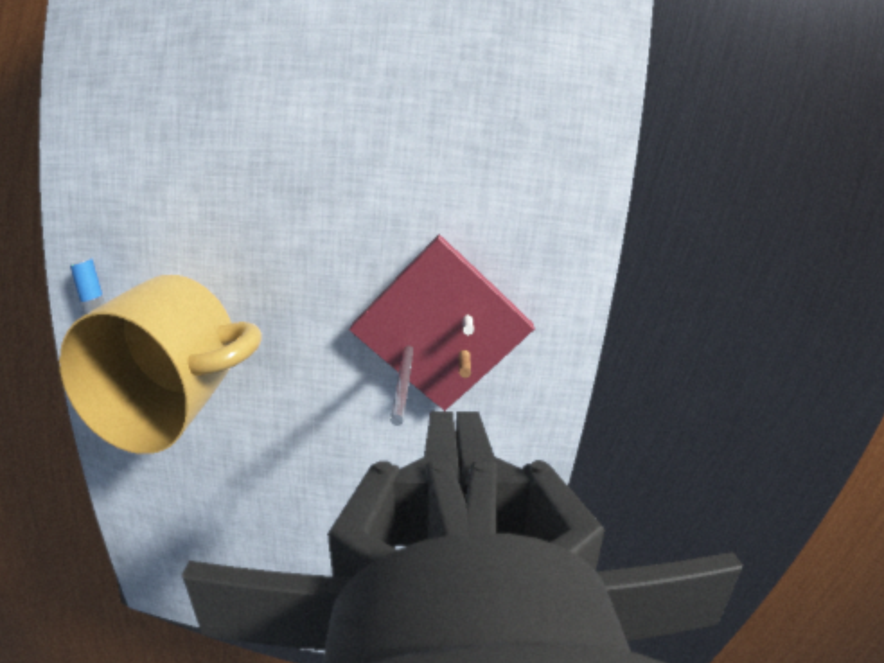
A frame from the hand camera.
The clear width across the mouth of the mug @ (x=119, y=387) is 7.1 centimetres.
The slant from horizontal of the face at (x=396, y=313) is 0 deg.
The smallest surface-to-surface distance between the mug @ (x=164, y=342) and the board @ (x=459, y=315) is 4.3 centimetres.
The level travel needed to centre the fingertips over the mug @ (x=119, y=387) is 15.2 centimetres.
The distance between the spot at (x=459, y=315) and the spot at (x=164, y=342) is 13.8 centimetres.
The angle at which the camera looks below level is 68 deg.
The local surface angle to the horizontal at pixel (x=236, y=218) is 0 deg.
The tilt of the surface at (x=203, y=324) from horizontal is 89 deg.
